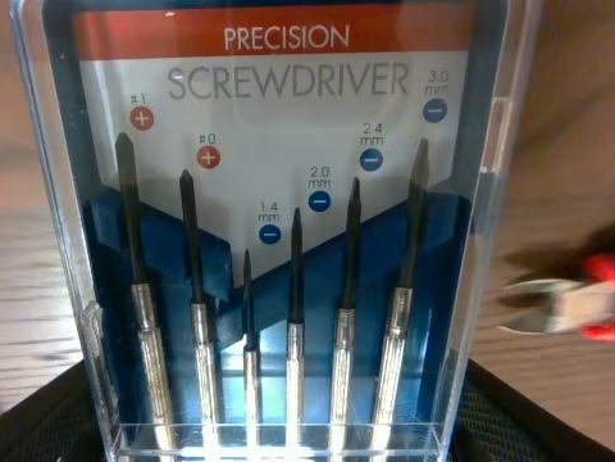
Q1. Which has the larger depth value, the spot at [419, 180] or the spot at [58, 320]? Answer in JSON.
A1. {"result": "spot at [58, 320]"}

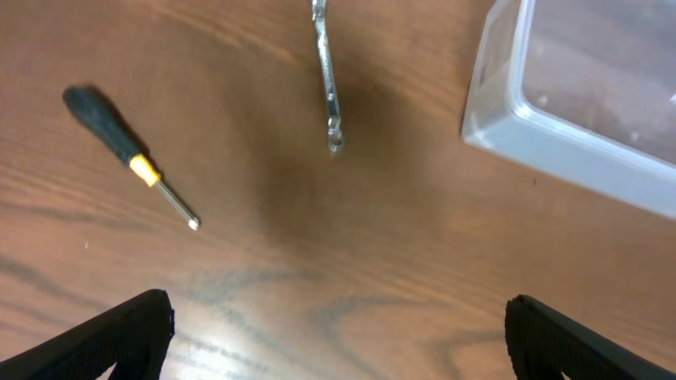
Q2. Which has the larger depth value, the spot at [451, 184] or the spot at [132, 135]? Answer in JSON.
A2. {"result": "spot at [451, 184]"}

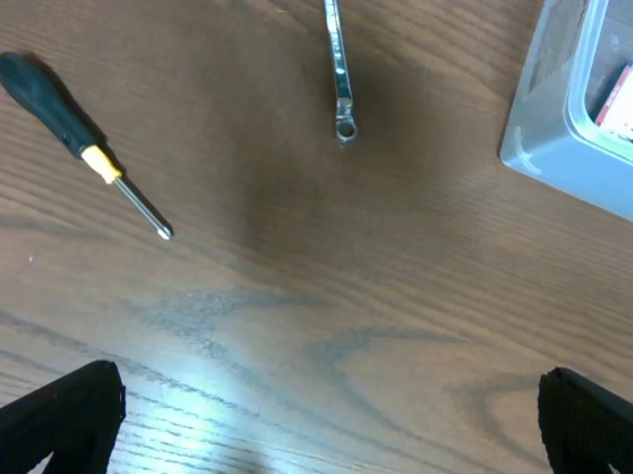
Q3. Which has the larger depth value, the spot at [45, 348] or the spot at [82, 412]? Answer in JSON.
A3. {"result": "spot at [45, 348]"}

